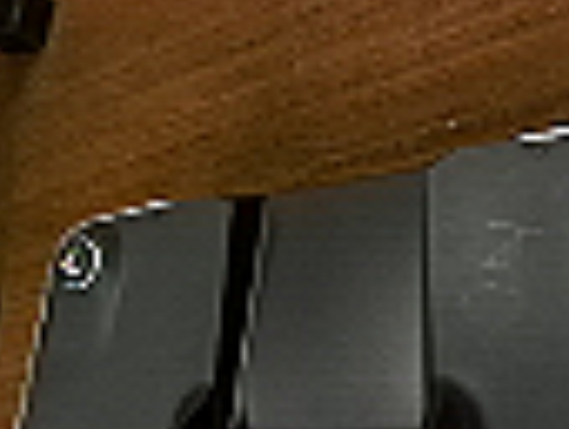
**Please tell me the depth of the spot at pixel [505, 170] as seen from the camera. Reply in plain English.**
Depth: 45.5cm.

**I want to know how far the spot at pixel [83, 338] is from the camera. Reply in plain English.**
About 61.5cm from the camera.

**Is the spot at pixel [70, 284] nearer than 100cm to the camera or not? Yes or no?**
Yes.

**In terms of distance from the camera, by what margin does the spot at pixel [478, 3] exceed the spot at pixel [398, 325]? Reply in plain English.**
Something like 25.2cm.

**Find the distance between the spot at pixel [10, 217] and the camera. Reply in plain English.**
It's roughly 104.9cm from the lens.

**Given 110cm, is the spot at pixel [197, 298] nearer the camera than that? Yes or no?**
Yes.

